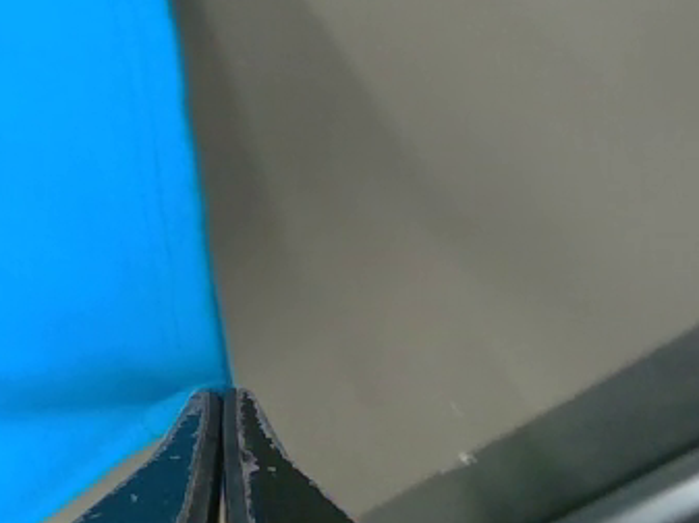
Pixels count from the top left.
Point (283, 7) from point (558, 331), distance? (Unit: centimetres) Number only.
14.0
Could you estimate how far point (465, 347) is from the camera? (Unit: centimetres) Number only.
27.7
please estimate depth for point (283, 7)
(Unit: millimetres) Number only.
276
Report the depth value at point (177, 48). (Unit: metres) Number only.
0.281
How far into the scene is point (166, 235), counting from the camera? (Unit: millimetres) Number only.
291
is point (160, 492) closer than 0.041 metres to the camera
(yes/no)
No
